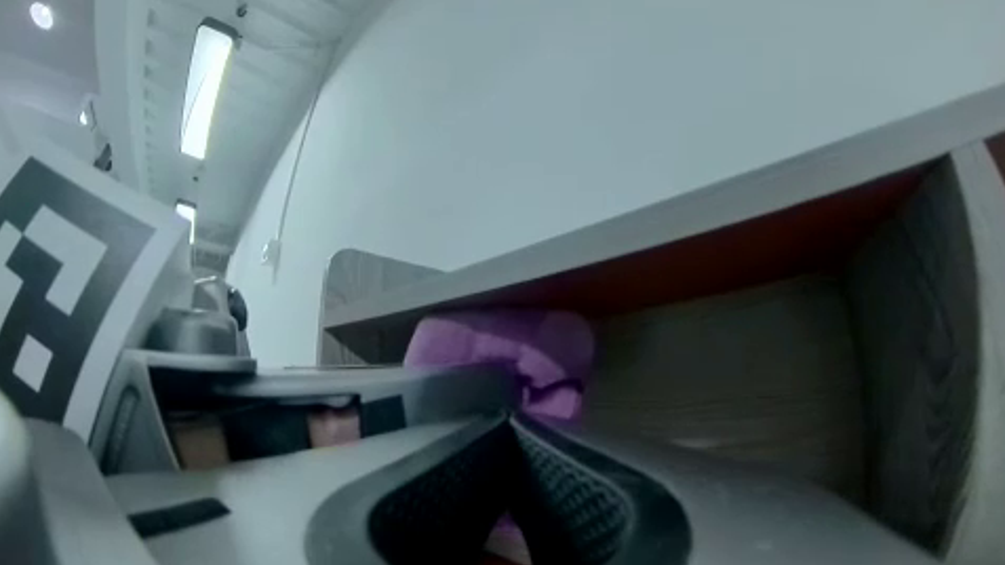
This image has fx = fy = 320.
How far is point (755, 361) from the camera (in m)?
0.151
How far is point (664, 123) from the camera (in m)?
0.221
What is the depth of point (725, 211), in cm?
6.8
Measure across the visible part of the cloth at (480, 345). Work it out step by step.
Physical size ≈ 8.2 cm
Edge pixels: (416, 329), (589, 374)
Apparent size = sqrt((589 - 416)^2 + (374 - 329)^2) = 179 px
